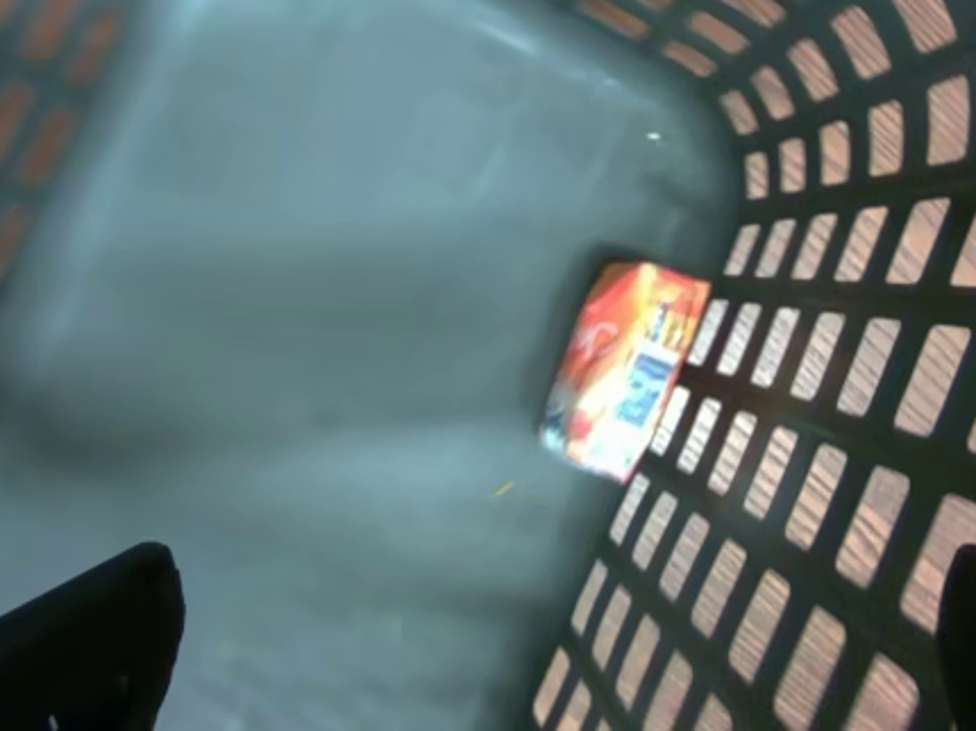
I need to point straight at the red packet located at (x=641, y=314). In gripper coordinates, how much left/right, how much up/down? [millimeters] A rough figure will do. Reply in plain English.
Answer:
The sideways and vertical offset from the gripper's axis to the red packet located at (x=641, y=314) is 31 mm right and 34 mm down.
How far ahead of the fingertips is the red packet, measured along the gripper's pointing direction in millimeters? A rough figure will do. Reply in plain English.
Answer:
Close to 153 mm.
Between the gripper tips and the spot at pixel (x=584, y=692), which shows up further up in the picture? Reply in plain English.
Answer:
The gripper tips are further up in the picture.
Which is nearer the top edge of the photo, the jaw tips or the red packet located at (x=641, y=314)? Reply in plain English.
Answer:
The red packet located at (x=641, y=314) is nearer the top of the photo than the jaw tips.
